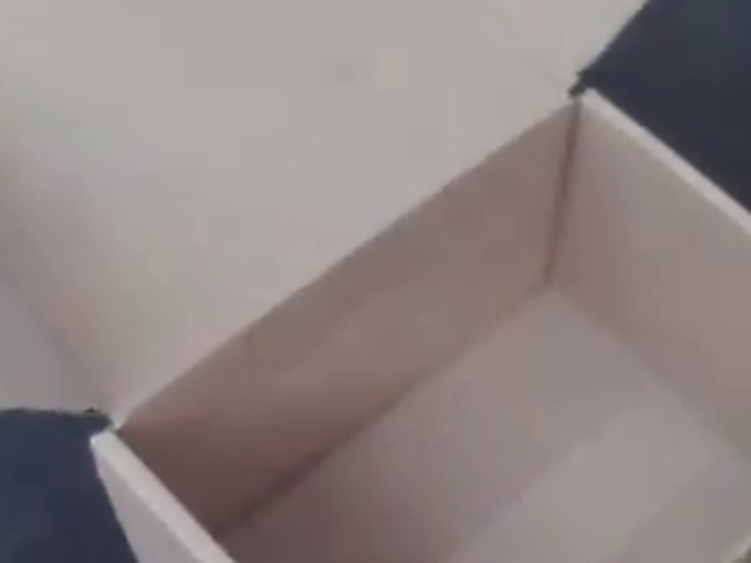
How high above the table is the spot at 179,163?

roughly 109 mm

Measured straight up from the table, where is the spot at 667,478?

roughly 0 mm

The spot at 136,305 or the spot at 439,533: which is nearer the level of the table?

the spot at 439,533

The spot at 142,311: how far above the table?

roughly 100 mm

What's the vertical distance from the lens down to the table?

roughly 369 mm

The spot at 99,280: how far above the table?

roughly 105 mm

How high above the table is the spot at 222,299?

roughly 96 mm

